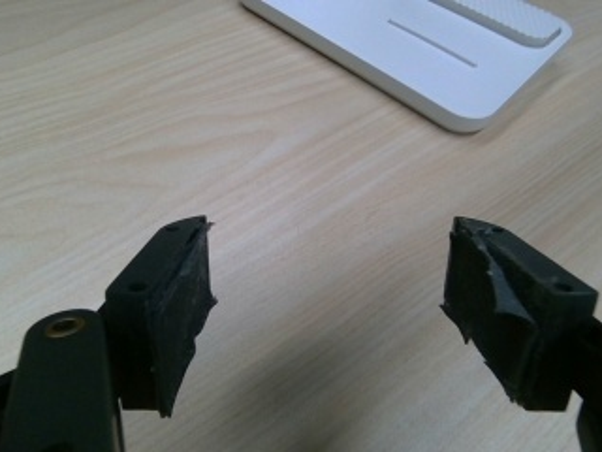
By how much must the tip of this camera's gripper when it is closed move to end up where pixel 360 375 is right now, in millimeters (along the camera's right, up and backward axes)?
(11, -39, -14)

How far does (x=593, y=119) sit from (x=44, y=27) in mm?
298

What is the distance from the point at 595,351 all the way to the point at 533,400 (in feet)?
0.048

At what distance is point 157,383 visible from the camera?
6.8cm

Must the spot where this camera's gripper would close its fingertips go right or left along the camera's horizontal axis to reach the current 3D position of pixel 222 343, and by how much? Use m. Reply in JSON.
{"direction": "left", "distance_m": 0.033}

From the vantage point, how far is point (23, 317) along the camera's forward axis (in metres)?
0.128

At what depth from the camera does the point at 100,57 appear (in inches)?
8.13

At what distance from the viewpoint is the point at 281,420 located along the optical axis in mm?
118

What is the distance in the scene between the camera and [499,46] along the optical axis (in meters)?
0.221

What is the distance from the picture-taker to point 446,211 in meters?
0.170

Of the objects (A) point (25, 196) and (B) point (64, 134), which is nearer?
(A) point (25, 196)

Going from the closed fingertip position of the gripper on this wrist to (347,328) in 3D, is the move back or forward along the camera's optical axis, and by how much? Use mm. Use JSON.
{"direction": "forward", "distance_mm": 23}

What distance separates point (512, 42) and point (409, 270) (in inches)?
6.20

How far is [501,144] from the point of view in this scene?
19.7cm

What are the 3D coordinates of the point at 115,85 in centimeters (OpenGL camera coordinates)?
(-8.9, 6.8, -19.5)

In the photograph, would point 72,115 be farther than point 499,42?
No

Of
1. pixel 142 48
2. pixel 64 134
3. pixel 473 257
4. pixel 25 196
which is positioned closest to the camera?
pixel 473 257

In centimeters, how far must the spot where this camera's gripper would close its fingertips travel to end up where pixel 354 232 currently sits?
4.7

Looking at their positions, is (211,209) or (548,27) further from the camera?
(548,27)

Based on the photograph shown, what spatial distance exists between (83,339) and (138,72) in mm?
177

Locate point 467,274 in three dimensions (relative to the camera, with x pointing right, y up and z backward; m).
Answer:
(0.037, -0.011, -0.092)

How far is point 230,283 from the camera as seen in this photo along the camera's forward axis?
14.2 centimetres

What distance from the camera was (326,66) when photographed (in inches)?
8.64

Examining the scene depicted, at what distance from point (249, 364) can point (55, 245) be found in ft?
0.269

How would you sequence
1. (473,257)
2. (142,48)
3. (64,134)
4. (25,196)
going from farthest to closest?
(142,48), (64,134), (25,196), (473,257)

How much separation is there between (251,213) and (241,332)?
4.8cm

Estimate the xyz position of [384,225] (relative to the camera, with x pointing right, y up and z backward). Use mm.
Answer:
(33, 0, -162)
